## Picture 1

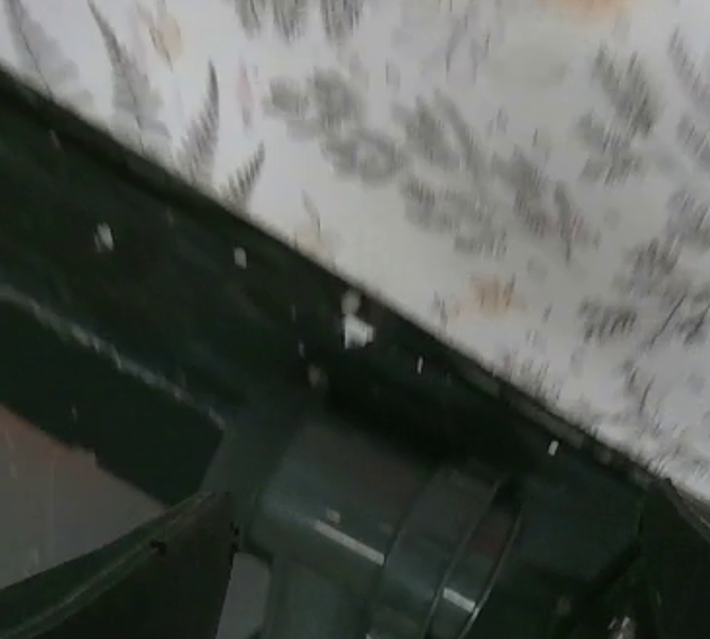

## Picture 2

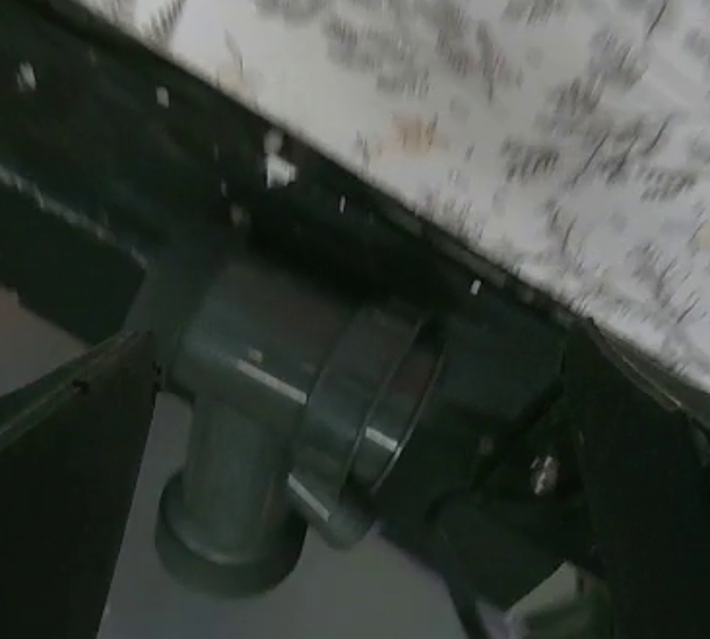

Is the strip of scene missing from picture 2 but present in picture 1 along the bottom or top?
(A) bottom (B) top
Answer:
B
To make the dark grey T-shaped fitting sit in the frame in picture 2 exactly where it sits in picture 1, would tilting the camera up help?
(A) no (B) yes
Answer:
B
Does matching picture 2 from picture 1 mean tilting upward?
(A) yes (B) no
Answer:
B
